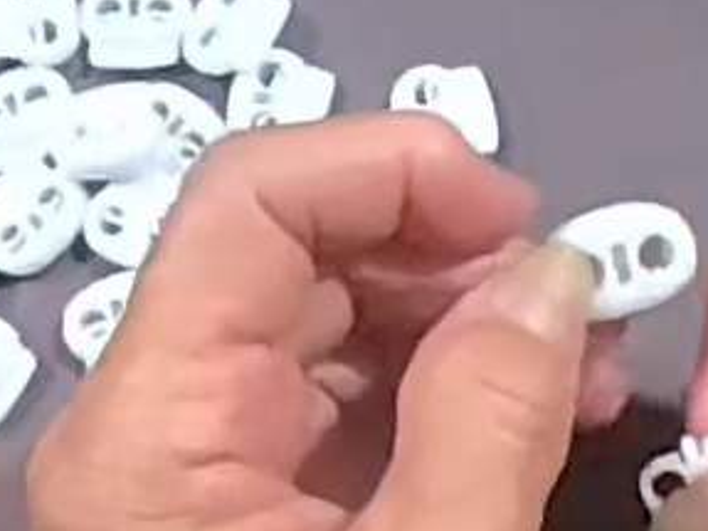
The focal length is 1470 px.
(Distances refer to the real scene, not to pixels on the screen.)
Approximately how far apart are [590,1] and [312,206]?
2.007 feet

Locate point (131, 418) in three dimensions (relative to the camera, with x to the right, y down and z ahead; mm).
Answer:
(-27, 18, 180)

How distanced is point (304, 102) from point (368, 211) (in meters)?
0.101

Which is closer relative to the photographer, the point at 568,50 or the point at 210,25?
the point at 210,25

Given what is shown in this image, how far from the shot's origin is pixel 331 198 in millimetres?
188

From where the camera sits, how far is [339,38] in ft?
2.652

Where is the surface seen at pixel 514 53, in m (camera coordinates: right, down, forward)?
(0.086, -0.114, 0.787)

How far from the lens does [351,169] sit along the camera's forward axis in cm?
18.8

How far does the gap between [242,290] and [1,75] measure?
129 mm

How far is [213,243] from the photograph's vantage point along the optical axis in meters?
0.185

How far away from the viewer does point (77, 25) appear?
0.298 meters

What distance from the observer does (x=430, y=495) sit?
17.5cm

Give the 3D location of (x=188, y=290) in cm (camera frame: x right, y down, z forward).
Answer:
(-2.0, 0.3, 18.4)

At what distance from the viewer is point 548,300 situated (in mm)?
201

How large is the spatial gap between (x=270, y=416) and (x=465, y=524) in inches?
1.22

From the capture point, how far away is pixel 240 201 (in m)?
0.186

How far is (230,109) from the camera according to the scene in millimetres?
287

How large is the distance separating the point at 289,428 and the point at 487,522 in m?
0.033

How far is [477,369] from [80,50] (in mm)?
147
